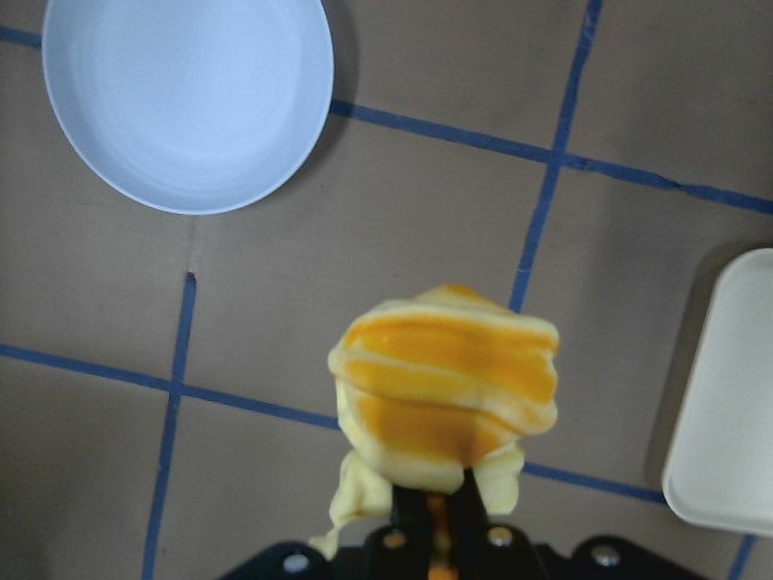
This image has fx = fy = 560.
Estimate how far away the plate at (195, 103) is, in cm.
38.8
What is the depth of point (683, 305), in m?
0.422
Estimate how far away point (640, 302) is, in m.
0.423
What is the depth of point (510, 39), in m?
0.390
